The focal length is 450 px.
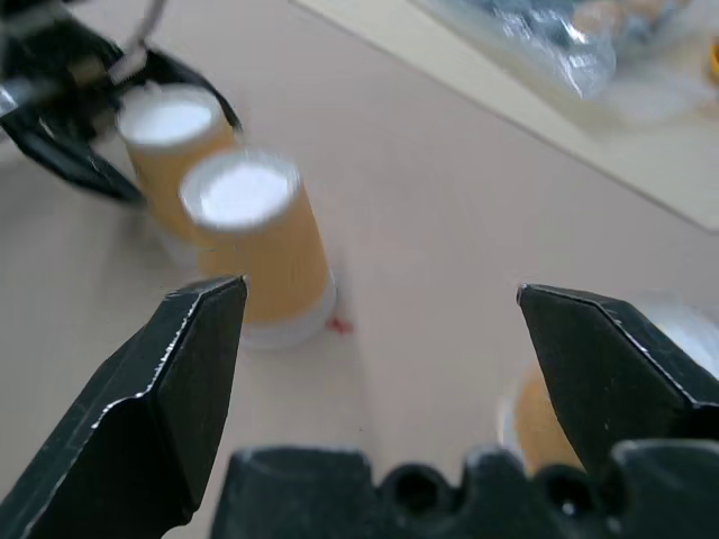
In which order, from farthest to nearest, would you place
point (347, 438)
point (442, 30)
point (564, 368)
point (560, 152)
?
point (442, 30) > point (560, 152) > point (347, 438) > point (564, 368)

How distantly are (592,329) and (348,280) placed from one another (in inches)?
7.62

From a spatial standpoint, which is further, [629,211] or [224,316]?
[629,211]

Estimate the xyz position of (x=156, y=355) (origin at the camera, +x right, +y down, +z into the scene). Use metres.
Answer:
(-0.028, 0.012, 0.062)

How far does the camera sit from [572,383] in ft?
0.268

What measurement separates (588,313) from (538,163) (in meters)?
0.278

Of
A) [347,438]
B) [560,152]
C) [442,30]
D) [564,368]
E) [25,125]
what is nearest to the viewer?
[564,368]

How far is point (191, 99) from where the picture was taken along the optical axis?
0.245 metres

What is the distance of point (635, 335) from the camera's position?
0.067m

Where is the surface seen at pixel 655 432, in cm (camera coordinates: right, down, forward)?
(4.2, 2.3, 6.1)

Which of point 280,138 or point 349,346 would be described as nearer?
point 349,346

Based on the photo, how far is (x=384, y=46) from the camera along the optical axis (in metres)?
0.442

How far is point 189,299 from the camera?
0.244ft

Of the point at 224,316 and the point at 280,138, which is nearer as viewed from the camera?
the point at 224,316

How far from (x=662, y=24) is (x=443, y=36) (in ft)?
0.684

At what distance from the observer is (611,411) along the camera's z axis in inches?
2.76

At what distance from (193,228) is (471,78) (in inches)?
12.16

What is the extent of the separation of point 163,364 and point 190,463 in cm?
1.7

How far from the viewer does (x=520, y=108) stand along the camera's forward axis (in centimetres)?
36.3

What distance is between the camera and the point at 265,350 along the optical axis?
0.772 feet

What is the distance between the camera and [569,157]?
0.326 meters

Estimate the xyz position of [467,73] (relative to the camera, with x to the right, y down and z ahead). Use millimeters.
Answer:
(104, -177, 401)
